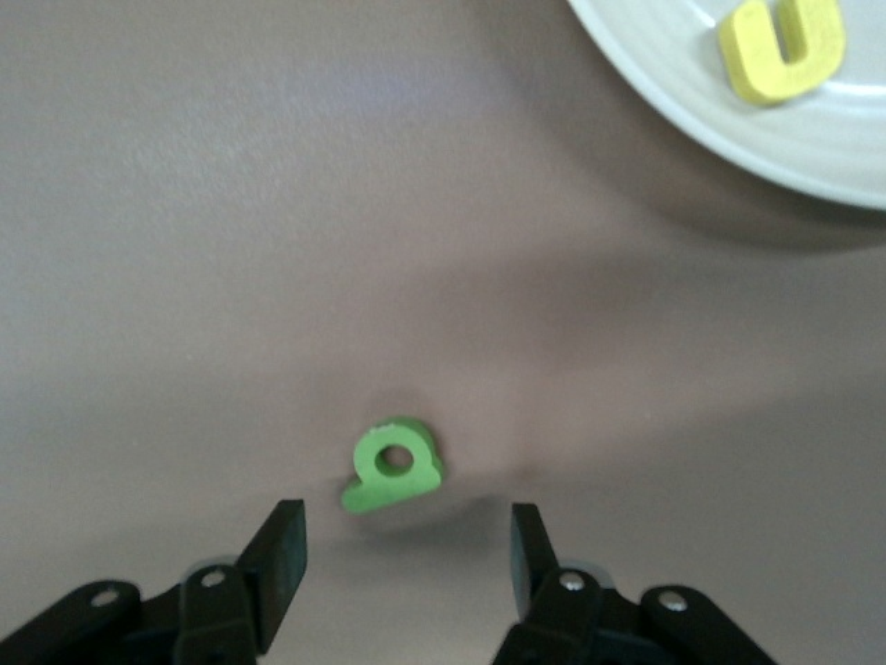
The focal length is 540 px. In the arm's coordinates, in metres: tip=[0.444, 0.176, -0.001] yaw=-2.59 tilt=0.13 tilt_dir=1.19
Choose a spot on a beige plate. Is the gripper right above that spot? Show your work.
Beige plate: at (694, 118)
Where the gripper would land: (414, 519)
Error right in the image ≈ 0.067 m
Error up in the image ≈ 0.113 m
Image right, in the arm's axes = (cos(yaw), sin(yaw)) = (cos(-2.59), sin(-2.59)) = (-0.852, -0.524)
Image up, in the arm's axes = (-sin(yaw), cos(yaw)) = (0.524, -0.852)
Move = error right * image right + error up * image up = 0.067 * (-0.852, -0.524) + 0.113 * (0.524, -0.852) = (0.002, -0.131) m
Target = tip + move = (0.444, 0.176) + (0.002, -0.131) = (0.446, 0.045) m
Distance to move = sqrt(0.002^2 + (-0.131)^2) = 0.131 m
Lined up (within 0.02 m)? 0.131 >= 0.02, so no
